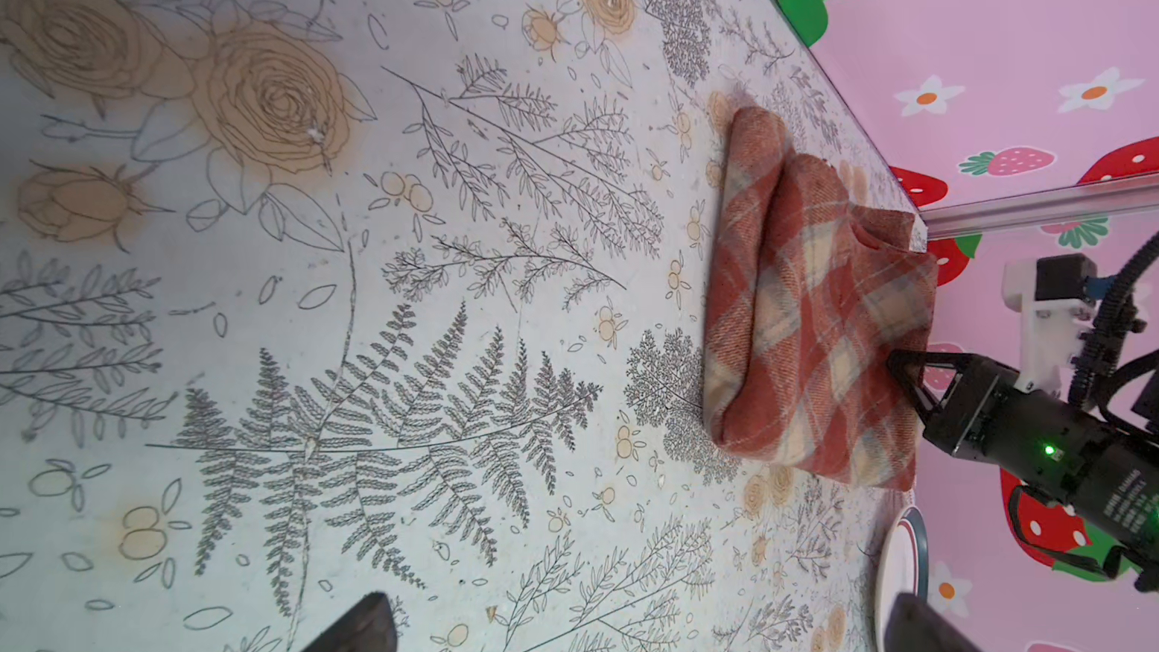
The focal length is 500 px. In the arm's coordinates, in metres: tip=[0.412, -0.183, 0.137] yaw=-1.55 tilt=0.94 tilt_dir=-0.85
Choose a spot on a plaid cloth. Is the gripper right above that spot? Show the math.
Plaid cloth: at (821, 287)
Going straight down, the gripper lands at: (383, 509)
Gap right in the image ≈ 0.288 m
Gap up in the image ≈ 0.105 m
Image right, in the arm's axes = (cos(yaw), sin(yaw)) = (cos(-1.55), sin(-1.55)) = (0.021, -1.000)
Image up, in the arm's axes = (-sin(yaw), cos(yaw)) = (1.000, 0.021)
Move = gap right × image right + gap up × image up = 0.288 × (0.021, -1.000) + 0.105 × (1.000, 0.021) = (0.111, -0.286) m
Goal = tip + move = (0.412, -0.183) + (0.111, -0.286) = (0.523, -0.469) m
Distance to move = √(0.111² + (-0.286)²) = 0.307 m
Lined up (within 0.02 m)? 0.307 ≥ 0.02, so no
